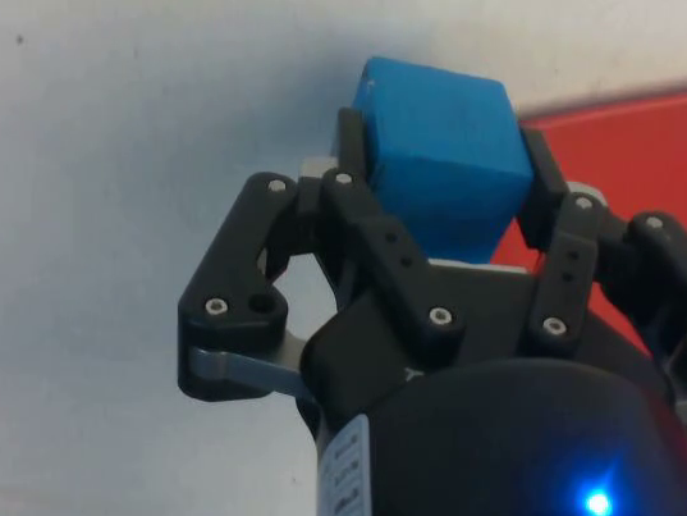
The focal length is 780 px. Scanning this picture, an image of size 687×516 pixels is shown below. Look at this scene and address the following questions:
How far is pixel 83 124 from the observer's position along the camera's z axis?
1.061ft

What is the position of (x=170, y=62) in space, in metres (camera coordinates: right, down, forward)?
(-0.068, -0.077, 0.305)

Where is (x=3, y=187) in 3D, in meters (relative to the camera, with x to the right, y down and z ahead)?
(-0.151, -0.031, 0.345)

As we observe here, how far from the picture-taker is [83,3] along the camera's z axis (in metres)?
0.286

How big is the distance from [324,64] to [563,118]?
0.334 feet

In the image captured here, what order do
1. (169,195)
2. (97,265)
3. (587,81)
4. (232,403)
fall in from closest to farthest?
1. (587,81)
2. (169,195)
3. (97,265)
4. (232,403)

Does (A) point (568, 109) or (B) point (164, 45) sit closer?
(B) point (164, 45)

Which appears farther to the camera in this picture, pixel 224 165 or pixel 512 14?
pixel 224 165

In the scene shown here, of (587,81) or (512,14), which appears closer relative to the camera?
(512,14)

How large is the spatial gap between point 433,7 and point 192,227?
15.0 centimetres

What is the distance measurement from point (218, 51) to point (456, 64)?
0.310ft

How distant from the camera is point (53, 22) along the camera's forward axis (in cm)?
29.1

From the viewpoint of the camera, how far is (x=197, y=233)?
37.0 centimetres

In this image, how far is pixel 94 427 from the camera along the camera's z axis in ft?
1.570

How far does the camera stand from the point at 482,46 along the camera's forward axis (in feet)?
1.013

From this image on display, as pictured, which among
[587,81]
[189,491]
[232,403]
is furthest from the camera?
[189,491]

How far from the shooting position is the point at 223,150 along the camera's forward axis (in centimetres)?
33.6

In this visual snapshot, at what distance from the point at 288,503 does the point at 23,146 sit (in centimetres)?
33.1

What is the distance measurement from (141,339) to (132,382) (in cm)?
3.9

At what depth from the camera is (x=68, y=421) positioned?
0.473m

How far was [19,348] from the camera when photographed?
0.423m

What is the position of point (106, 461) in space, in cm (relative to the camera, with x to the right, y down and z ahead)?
(-15.4, 13.2, 50.6)

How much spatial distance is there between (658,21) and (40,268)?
0.296 m
